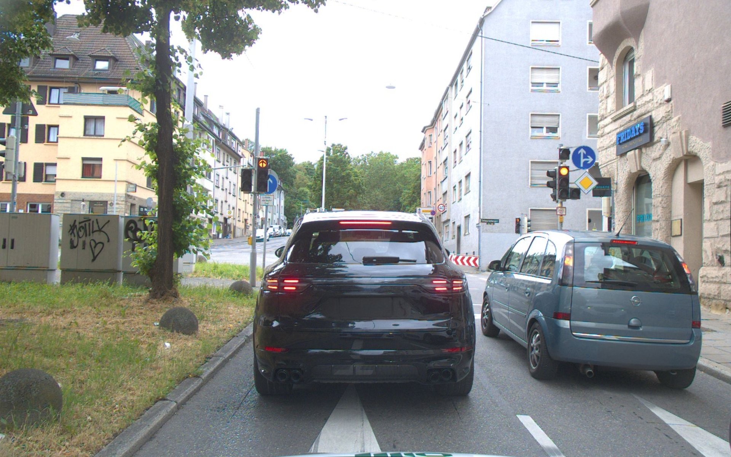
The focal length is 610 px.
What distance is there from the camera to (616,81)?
1705 centimetres

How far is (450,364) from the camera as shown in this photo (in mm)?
4946

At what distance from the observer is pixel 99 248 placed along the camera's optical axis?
40.3 ft

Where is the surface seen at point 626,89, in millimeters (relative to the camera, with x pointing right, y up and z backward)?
(7039, 3552, -16980)

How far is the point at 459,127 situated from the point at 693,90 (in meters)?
33.9

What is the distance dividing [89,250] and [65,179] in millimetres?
38224

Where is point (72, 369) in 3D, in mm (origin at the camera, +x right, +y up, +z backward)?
(-2718, -1254, -5583)

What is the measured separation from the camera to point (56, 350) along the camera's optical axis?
19.8 ft

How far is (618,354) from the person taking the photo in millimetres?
6113

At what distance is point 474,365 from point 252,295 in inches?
292

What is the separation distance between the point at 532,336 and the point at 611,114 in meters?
12.1

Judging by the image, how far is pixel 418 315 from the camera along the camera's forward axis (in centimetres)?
500

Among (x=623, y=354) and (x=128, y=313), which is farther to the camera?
(x=128, y=313)

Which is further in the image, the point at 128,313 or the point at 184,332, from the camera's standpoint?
the point at 128,313

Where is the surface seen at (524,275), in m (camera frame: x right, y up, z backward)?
(1.88, -0.59, -7.56)

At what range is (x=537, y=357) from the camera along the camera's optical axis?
22.0 feet

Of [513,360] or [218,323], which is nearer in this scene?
[513,360]

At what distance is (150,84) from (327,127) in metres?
37.6

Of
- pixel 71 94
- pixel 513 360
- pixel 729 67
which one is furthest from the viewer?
pixel 71 94

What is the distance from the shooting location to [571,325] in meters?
6.23

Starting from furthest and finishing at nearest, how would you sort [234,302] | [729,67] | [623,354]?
[729,67] → [234,302] → [623,354]

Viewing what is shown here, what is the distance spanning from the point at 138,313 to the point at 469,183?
3457 cm

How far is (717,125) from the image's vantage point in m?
12.2
